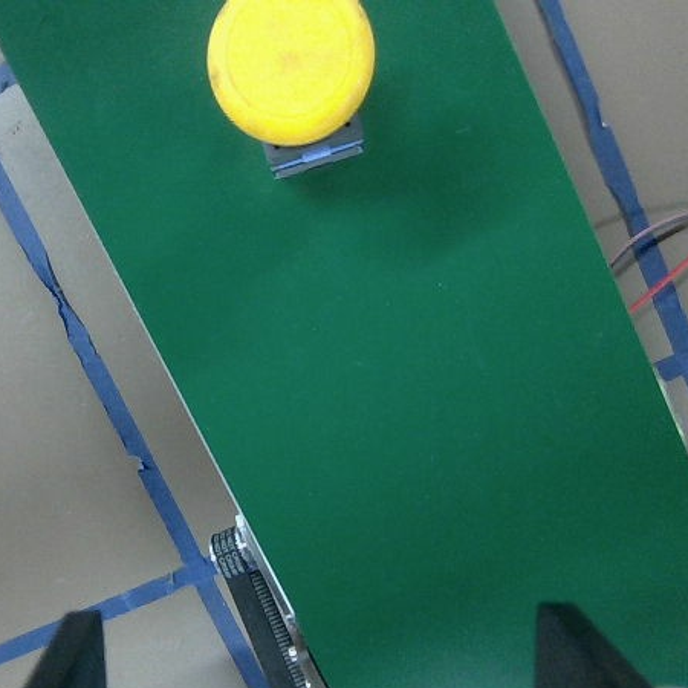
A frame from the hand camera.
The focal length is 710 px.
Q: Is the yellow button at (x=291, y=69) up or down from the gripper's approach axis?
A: up
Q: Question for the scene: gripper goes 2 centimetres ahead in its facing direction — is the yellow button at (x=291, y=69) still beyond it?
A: yes
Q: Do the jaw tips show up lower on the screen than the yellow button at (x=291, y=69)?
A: yes
